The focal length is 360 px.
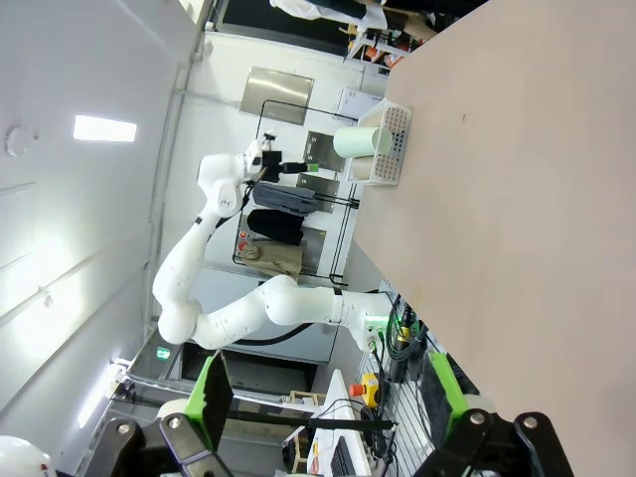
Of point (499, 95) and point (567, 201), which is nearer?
point (567, 201)

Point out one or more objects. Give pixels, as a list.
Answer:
- basket (390,144)

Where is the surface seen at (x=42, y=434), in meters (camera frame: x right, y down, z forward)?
(-1.964, 1.296, 1.762)

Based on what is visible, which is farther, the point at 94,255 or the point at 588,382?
the point at 94,255

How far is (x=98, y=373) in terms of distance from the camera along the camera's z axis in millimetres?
2796

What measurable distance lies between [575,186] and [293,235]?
12.585ft

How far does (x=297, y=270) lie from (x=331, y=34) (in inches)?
108.56

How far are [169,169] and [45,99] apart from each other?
7.946 feet

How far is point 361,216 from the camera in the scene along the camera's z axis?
1139 millimetres

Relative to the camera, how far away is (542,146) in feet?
1.18

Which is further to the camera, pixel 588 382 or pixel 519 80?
pixel 519 80

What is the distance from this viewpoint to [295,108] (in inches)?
150.21

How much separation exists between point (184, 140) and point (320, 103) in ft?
5.26

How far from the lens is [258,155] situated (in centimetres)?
93.7

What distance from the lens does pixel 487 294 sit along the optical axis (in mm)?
434

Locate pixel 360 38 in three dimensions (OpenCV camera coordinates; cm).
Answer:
(33.4, -175.3, 259.9)

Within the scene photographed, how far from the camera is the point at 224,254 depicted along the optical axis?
4110mm

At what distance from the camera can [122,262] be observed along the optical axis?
3.09 m
